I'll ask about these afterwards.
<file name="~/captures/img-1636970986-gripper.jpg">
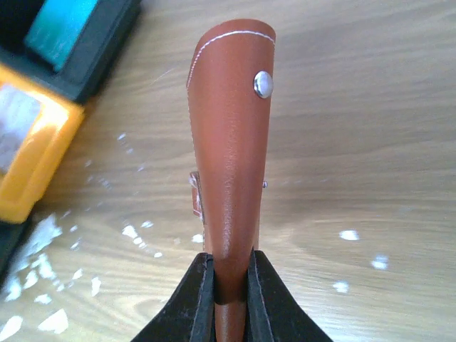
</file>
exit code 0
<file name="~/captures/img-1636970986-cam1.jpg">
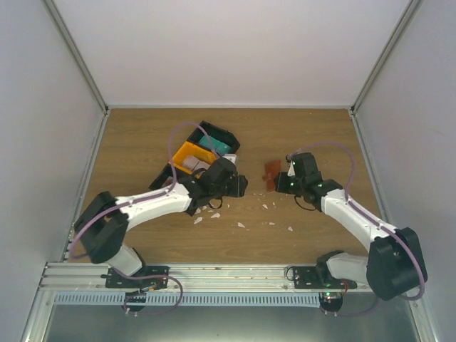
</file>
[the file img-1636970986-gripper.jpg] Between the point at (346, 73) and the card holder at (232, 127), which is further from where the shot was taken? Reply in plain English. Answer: Of the card holder at (232, 127) and the point at (346, 73), the one with the larger depth is the point at (346, 73).
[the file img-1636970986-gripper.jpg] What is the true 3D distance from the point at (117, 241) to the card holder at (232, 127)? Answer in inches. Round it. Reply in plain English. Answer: distance from the point at (117, 241) to the card holder at (232, 127) is roughly 8 inches
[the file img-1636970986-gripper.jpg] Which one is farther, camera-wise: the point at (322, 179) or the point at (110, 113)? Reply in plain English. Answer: Between the point at (110, 113) and the point at (322, 179), the one that lies farther from the camera is the point at (110, 113).
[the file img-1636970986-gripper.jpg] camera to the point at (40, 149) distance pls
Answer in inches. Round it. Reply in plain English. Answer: The distance between the lens and the point at (40, 149) is 9 inches.
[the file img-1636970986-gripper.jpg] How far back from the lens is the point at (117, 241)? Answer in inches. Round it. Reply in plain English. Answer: From the lens, the point at (117, 241) is about 9 inches away.
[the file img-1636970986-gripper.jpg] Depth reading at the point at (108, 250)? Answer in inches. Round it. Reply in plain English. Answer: The depth of the point at (108, 250) is 10 inches.
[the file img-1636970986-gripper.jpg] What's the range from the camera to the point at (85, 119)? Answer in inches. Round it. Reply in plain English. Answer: The point at (85, 119) has a depth from the camera of 11 inches.
